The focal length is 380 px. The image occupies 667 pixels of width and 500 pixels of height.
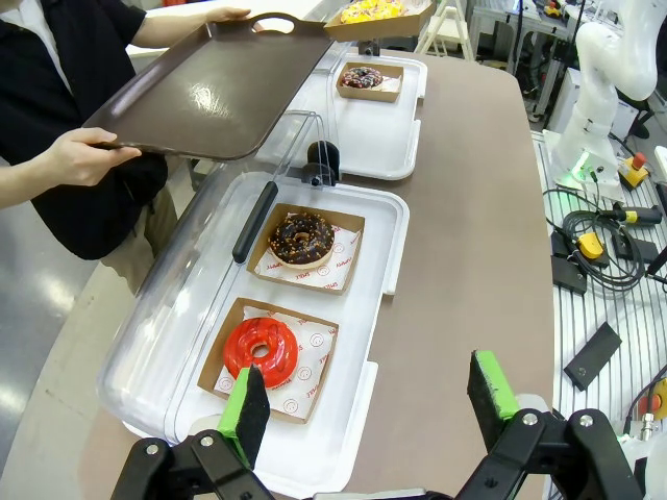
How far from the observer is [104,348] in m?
1.39

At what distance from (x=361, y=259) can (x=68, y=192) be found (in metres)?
0.54

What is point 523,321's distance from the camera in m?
0.49

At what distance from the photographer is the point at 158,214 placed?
945 millimetres

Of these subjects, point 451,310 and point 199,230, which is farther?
point 199,230

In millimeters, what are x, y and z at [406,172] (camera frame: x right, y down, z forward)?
(126, -140, 619)

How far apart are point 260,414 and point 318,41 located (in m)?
0.59

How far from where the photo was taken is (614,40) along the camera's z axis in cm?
54.9

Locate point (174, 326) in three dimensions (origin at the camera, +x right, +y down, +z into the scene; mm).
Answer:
(-219, 99, 486)

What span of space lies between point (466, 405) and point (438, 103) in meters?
0.65

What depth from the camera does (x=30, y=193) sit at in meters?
0.41

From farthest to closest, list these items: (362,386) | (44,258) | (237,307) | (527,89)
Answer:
(527,89)
(44,258)
(237,307)
(362,386)

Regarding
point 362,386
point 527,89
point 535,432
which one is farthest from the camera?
point 527,89

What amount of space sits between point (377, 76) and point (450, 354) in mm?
626

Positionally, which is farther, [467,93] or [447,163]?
[467,93]

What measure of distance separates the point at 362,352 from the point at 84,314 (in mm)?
1572

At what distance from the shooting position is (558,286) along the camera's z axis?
676 millimetres

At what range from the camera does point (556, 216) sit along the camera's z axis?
0.78 m

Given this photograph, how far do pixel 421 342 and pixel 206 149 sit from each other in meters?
0.36

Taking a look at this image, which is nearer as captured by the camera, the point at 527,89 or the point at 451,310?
the point at 451,310

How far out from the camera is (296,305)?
1.658 feet

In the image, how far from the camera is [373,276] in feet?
1.74

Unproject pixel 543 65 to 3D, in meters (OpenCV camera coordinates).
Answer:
(1.327, -1.194, 1.897)
